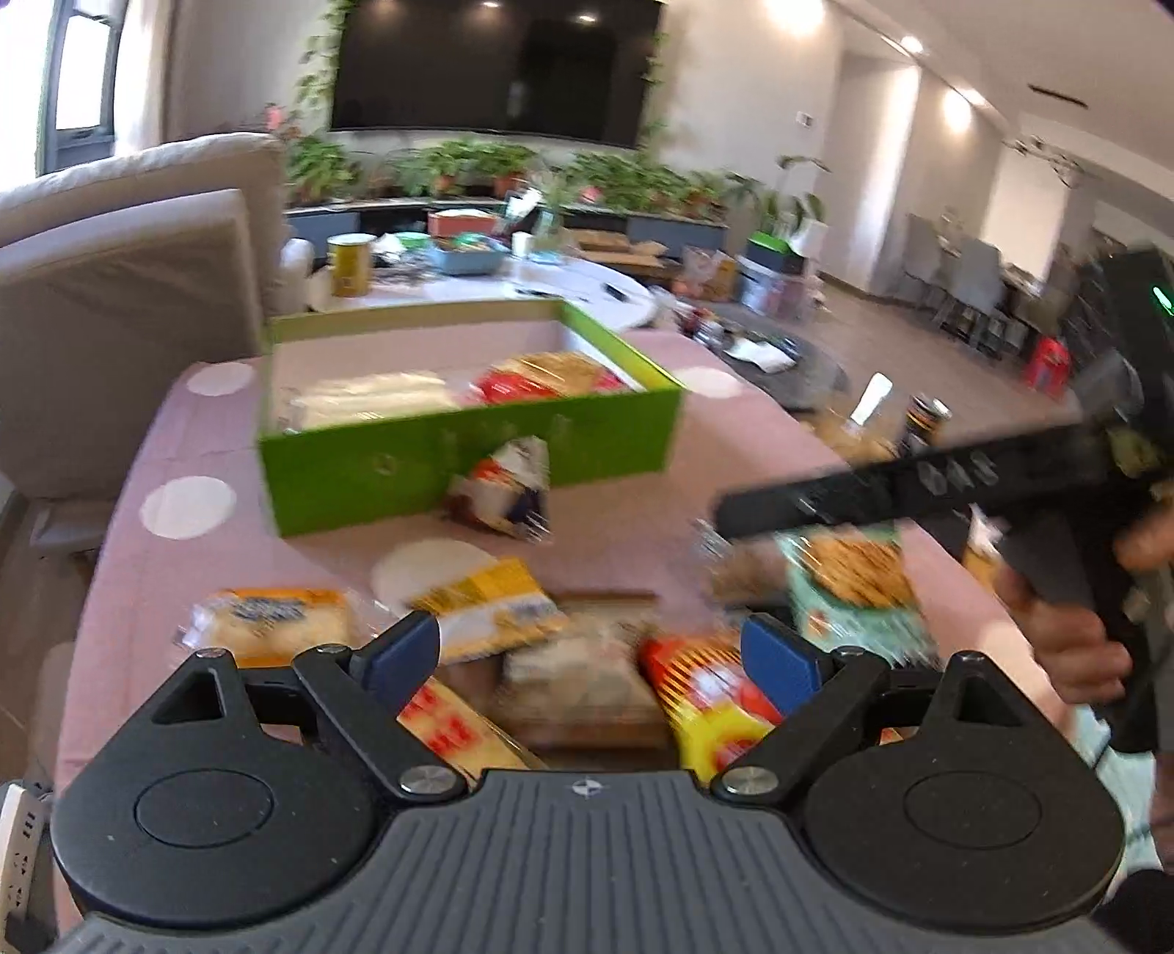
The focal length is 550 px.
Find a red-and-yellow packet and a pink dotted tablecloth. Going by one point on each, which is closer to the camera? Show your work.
Red-and-yellow packet: at (544, 379), depth ≈ 36.5 cm
Pink dotted tablecloth: at (147, 573), depth ≈ 24.1 cm
Comparison: 24.1 < 36.5
Closer to the camera: pink dotted tablecloth
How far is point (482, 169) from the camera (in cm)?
218.7
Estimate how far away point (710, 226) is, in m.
2.717
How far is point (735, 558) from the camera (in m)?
0.300
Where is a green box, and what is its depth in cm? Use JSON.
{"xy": [470, 456], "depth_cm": 31.8}
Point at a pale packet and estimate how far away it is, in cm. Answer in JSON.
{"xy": [382, 393], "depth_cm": 32.7}
